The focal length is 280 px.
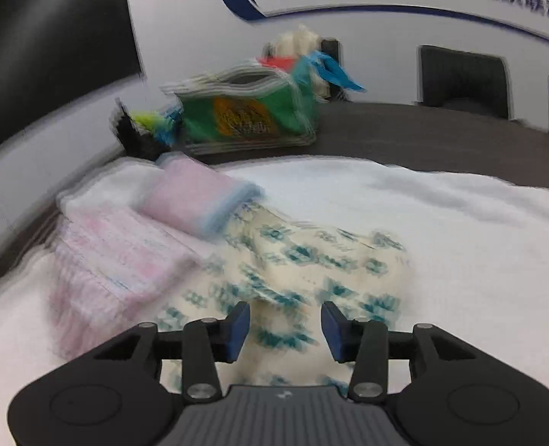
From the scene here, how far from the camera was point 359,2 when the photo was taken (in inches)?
64.22

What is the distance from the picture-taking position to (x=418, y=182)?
12.77 inches

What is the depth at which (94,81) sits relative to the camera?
5.438 feet

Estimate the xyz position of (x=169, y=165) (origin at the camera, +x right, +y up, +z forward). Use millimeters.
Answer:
(-153, 84, 388)

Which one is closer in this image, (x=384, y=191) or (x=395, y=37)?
(x=384, y=191)

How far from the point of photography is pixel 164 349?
0.282 feet

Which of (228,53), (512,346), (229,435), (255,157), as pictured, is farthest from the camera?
(228,53)

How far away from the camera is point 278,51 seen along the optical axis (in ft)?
4.772

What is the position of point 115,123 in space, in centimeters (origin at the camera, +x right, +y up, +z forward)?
(-41.7, 26.6, 63.1)

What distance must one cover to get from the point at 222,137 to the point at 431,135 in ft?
1.350

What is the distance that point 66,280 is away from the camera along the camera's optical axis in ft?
0.751

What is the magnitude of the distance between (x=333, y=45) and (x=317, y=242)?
5.175 feet

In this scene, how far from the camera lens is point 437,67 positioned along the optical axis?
1.039 meters

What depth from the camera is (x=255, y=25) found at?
6.625 feet

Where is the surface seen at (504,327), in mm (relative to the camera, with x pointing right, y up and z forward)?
(180, -79, 157)

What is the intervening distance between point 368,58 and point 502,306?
2255 mm

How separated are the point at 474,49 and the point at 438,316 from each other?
2.357 metres

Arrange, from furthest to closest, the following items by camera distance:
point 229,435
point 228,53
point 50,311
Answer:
1. point 228,53
2. point 50,311
3. point 229,435

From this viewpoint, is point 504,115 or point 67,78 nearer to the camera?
point 504,115

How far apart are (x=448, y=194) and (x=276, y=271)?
25.2 centimetres

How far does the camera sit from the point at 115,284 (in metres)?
0.221

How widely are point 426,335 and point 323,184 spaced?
28.6cm

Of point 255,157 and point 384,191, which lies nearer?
point 384,191
